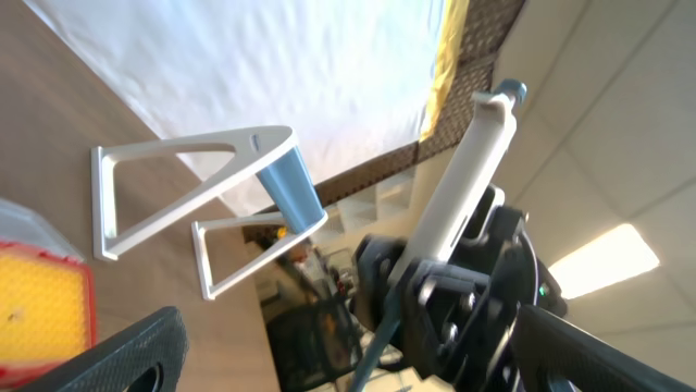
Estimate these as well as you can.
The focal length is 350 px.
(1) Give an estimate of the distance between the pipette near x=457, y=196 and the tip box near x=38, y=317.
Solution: In the real scene, the pipette near x=457, y=196 and the tip box near x=38, y=317 are separated by 30.9 cm, point to point.
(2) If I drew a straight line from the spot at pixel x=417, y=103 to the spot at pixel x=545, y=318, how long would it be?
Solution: distance from the spot at pixel x=417, y=103 to the spot at pixel x=545, y=318 is roughly 105.6 cm
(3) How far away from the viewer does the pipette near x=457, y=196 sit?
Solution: The pipette near x=457, y=196 appears at a camera distance of 20.9 cm.
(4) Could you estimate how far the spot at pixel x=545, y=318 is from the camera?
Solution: As far as I can tell, the spot at pixel x=545, y=318 is 8.1 cm from the camera.
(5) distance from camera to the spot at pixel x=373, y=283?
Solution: The camera is separated from the spot at pixel x=373, y=283 by 18.6 cm.
